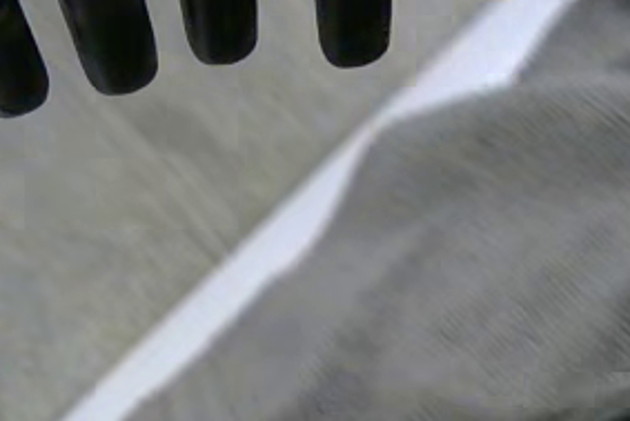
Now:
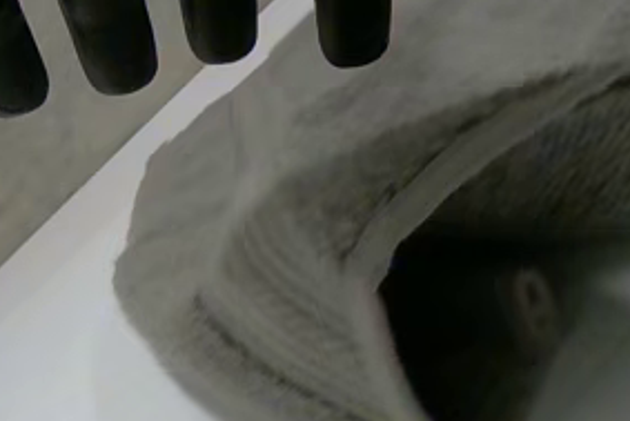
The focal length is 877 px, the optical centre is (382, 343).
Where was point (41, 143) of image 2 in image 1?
out of view
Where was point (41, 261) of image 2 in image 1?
out of view
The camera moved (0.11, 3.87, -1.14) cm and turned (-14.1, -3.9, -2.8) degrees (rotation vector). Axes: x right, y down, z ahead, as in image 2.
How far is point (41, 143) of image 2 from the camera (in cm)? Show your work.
Same point in image 1: out of view, so can't triangulate
Depth ~ 61.5 cm
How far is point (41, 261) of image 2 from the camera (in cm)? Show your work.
Same point in image 1: out of view, so can't triangulate
Depth ~ 54.7 cm
